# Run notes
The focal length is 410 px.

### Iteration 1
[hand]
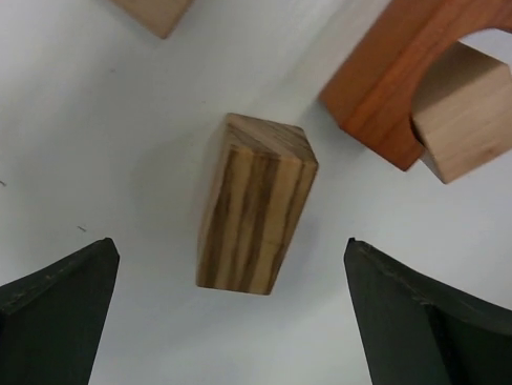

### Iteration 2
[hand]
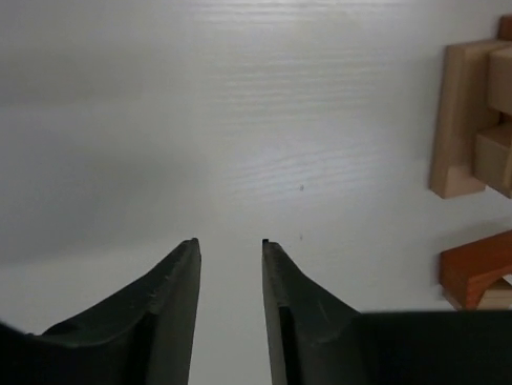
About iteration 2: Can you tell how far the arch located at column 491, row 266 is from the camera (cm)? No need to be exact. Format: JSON {"answer_cm": 27}
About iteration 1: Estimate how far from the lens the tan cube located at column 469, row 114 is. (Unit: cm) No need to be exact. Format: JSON {"answer_cm": 13}
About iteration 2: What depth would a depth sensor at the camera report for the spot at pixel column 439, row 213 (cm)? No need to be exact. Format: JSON {"answer_cm": 28}
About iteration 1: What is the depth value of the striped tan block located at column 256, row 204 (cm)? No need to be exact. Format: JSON {"answer_cm": 14}
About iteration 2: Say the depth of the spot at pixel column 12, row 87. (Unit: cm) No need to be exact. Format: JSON {"answer_cm": 18}
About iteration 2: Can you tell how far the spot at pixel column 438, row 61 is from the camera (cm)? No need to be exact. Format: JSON {"answer_cm": 23}
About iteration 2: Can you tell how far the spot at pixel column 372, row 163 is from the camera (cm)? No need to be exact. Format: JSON {"answer_cm": 25}
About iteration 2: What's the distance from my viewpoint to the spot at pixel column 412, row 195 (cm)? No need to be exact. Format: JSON {"answer_cm": 26}
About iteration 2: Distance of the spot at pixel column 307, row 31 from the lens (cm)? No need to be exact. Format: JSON {"answer_cm": 20}
